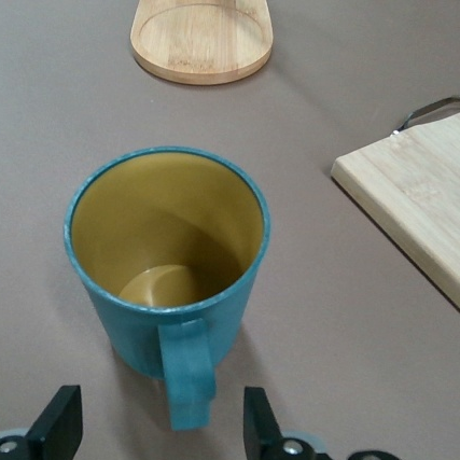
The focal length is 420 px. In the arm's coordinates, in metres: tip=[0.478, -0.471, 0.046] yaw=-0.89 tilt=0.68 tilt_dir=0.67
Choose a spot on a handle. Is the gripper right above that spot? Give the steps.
Handle: pixel (185, 352)
Spot straight below the gripper: (167, 447)
Gap right in the image: about 0.010 m
Gap up in the image: about 0.017 m
Image right, in the arm's axes = (cos(yaw), sin(yaw)) = (cos(-0.89), sin(-0.89)) = (0.629, -0.777)
Image up, in the arm's axes = (-sin(yaw), cos(yaw)) = (0.777, 0.629)
Move = gap right * image right + gap up * image up = 0.010 * (0.629, -0.777) + 0.017 * (0.777, 0.629) = (0.019, 0.003) m
Target = tip + move = (0.478, -0.471) + (0.019, 0.003) = (0.497, -0.468) m
Distance to move = sqrt(0.019^2 + 0.003^2) = 0.019 m
Lined up (within 0.02 m)? 0.019 < 0.02, so yes
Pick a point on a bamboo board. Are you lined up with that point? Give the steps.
Bamboo board: pixel (190, 42)
Spot straight below the gripper: (167, 447)
Gap right in the image: about 0.018 m
Gap up in the image: about 0.355 m
Image right, in the arm's axes = (cos(yaw), sin(yaw)) = (cos(-0.89), sin(-0.89)) = (0.629, -0.777)
Image up, in the arm's axes = (-sin(yaw), cos(yaw)) = (0.777, 0.629)
Move = gap right * image right + gap up * image up = 0.018 * (0.629, -0.777) + 0.355 * (0.777, 0.629) = (0.287, 0.209) m
Target = tip + move = (0.478, -0.471) + (0.287, 0.209) = (0.765, -0.262) m
Distance to move = sqrt(0.287^2 + 0.209^2) = 0.355 m
Lined up (within 0.02 m)? 0.355 >= 0.02, so no
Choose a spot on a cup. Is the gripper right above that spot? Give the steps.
Cup: pixel (168, 223)
Spot straight below the gripper: (167, 447)
Gap right in the image: about 0.001 m
Gap up in the image: about 0.108 m
Image right, in the arm's axes = (cos(yaw), sin(yaw)) = (cos(-0.89), sin(-0.89)) = (0.629, -0.777)
Image up, in the arm's axes = (-sin(yaw), cos(yaw)) = (0.777, 0.629)
Move = gap right * image right + gap up * image up = 0.001 * (0.629, -0.777) + 0.108 * (0.777, 0.629) = (0.085, 0.067) m
Target = tip + move = (0.478, -0.471) + (0.085, 0.067) = (0.563, -0.404) m
Distance to move = sqrt(0.085^2 + 0.067^2) = 0.108 m
Lined up (within 0.02 m)? 0.108 >= 0.02, so no
